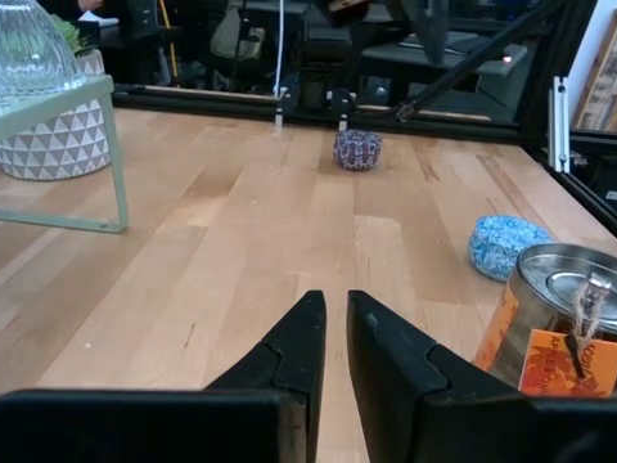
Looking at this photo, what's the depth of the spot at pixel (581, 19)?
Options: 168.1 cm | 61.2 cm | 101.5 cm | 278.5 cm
61.2 cm
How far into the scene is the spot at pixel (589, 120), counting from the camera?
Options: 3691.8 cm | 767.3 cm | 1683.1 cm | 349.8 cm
349.8 cm
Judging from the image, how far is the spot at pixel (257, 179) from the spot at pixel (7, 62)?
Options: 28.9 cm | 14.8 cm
28.9 cm
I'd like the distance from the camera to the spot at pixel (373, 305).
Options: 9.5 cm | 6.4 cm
9.5 cm
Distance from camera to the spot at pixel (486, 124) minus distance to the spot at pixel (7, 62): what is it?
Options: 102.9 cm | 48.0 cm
48.0 cm
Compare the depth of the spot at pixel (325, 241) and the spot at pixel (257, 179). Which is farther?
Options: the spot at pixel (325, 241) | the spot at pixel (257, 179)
the spot at pixel (257, 179)
